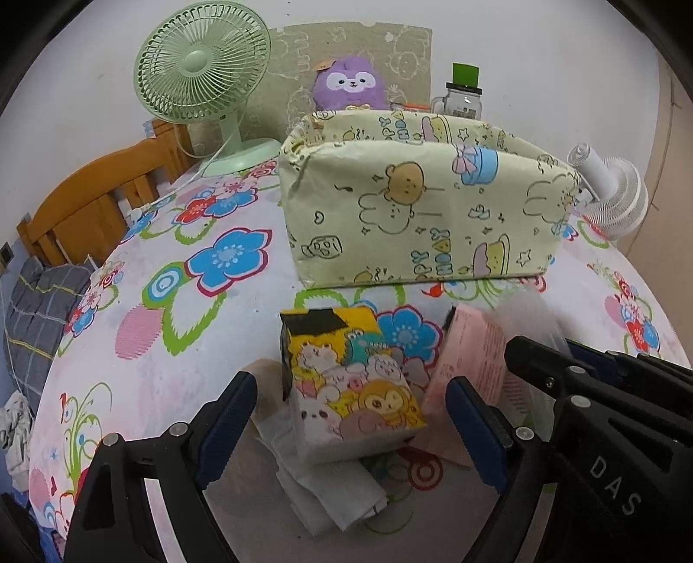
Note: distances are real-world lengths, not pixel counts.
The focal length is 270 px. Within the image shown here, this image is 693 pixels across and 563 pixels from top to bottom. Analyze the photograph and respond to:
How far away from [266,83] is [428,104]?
35.9 centimetres

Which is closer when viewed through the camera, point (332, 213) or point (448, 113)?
point (332, 213)

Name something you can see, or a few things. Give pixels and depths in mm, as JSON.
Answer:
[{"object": "cartoon tissue pack", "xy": [351, 381], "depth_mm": 104}, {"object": "fabric bin", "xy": [416, 211], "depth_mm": 133}, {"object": "pink packet", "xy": [472, 354], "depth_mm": 134}]

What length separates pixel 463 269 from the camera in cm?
16.9

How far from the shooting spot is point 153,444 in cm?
6.0

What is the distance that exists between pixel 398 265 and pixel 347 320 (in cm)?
5.5

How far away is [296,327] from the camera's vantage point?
0.400 feet

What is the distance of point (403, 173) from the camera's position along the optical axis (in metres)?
0.11

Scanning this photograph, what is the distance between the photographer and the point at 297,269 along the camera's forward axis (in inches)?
6.69

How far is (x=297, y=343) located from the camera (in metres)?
0.11

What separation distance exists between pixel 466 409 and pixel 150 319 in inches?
8.77

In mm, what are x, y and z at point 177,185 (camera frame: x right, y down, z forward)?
(-319, -218, 383)

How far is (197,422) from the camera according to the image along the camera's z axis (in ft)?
0.24

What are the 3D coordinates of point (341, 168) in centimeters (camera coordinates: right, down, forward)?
(-0.4, -6.2, 11.2)

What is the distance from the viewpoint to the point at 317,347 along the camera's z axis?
0.12 metres

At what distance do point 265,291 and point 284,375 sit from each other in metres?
0.09

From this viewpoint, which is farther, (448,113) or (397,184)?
(448,113)

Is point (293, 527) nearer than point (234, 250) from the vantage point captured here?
Yes
